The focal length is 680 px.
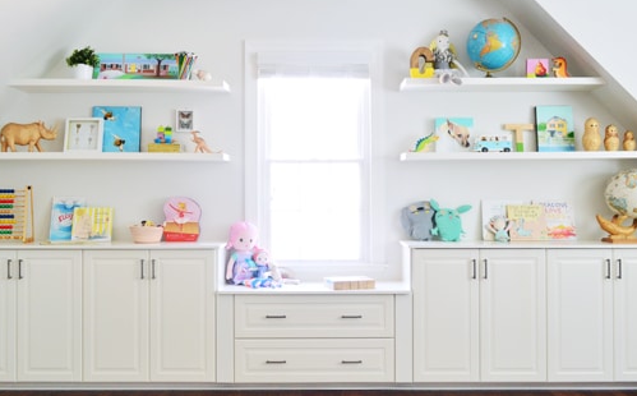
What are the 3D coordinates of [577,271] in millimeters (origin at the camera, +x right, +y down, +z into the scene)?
(1518, 430, 4032)

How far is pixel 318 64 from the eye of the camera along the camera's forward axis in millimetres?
4421

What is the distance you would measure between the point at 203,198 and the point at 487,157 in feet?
5.94

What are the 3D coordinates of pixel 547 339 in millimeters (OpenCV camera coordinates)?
(1334, 823, 4023)

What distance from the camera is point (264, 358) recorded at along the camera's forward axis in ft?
13.1

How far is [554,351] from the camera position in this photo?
13.2ft

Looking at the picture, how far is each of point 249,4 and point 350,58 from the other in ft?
2.46

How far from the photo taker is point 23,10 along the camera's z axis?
3.59 meters

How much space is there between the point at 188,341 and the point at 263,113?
1523 mm

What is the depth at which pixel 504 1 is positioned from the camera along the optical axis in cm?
439

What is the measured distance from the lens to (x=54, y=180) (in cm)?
443

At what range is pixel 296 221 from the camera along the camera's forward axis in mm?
4490

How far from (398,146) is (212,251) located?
54.9 inches

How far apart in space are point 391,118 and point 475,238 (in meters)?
0.95

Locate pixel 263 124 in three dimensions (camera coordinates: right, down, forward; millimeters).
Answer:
(-359, -480, 4467)

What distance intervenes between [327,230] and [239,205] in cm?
60

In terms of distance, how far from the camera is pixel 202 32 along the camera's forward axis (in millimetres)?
4454

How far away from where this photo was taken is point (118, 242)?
4393 mm
